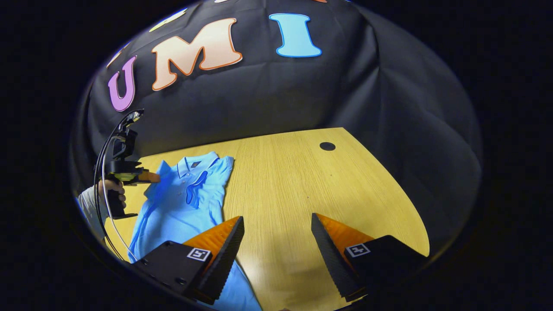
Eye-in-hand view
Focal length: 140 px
Q: Of the spot at pixel [175, 140] and the spot at pixel [274, 258], which one is farther from the camera?
A: The spot at pixel [175, 140]
Q: I'd like to know the distance between the spot at pixel [273, 73] and the spot at pixel [363, 93]. Report lengths in centimeters.
A: 41.7cm
Q: please estimate depth for the spot at pixel [225, 114]
Report lengths in centimeters.
A: 46.1cm
Q: i need the depth for the spot at pixel [363, 93]
Report lengths in centimeters.
A: 47.6cm
